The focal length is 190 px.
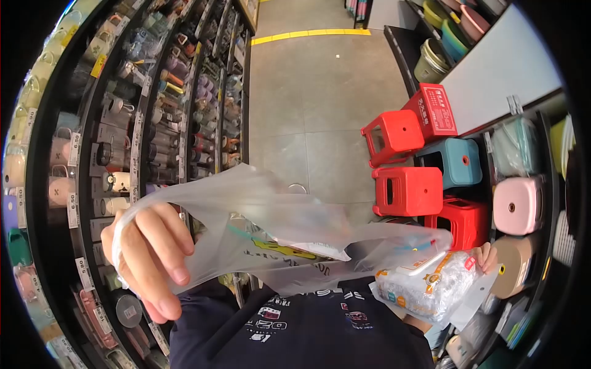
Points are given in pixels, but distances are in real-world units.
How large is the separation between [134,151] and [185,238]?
624 millimetres

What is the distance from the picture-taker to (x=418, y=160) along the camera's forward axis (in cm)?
135.8

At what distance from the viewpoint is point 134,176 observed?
47.0 centimetres

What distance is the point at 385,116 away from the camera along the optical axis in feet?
3.446

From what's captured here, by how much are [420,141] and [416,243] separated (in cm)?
109.6

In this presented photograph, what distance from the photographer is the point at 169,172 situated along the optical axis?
2.383 ft

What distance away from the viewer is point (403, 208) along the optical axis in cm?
94.9

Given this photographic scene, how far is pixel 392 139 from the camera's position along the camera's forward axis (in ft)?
3.520

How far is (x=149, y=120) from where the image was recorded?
0.526m

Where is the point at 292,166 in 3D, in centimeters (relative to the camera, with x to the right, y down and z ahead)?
(0.0, -21.3, 157.6)

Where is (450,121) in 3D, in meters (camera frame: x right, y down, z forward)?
(1.049, -0.467, 0.865)

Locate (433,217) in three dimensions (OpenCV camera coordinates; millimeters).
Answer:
(1020, 190, 1086)

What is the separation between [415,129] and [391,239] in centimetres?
107.6

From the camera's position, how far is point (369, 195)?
4.980ft

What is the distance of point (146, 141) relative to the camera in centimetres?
52.8

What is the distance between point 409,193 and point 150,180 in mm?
1244
